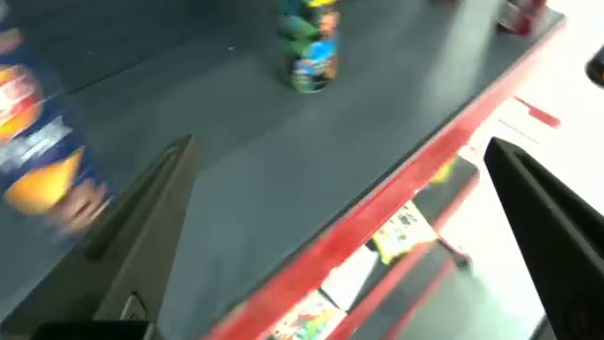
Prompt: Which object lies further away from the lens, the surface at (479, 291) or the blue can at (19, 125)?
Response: surface at (479, 291)

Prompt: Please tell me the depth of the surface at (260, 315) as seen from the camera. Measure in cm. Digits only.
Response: 30.3

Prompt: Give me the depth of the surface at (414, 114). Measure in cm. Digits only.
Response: 42.9

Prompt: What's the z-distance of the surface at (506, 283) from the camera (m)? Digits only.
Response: 1.251

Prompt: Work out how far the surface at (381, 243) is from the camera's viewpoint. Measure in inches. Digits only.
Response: 29.7

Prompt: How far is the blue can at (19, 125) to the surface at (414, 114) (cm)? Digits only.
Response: 36.6

